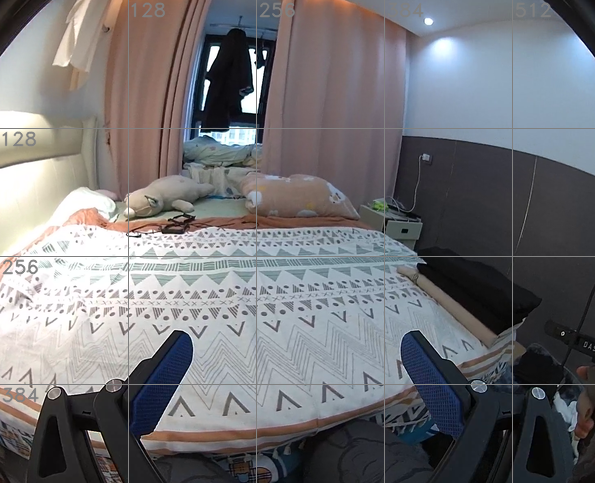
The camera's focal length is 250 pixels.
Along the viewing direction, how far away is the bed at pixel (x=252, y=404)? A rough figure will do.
About 30 centimetres from the camera.

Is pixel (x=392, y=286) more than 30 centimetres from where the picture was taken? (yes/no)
yes

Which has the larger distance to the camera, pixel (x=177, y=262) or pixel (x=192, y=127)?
That's pixel (x=192, y=127).

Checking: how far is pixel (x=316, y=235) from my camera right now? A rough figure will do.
Roughly 108 centimetres.

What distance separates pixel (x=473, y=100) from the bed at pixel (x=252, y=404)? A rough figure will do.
Straight line: 217 centimetres.

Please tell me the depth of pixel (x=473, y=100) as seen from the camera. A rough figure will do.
The camera is 130 centimetres from pixel (x=473, y=100).

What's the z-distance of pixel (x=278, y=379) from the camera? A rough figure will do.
Estimated at 35 centimetres.

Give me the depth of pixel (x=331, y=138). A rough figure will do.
About 186 centimetres.

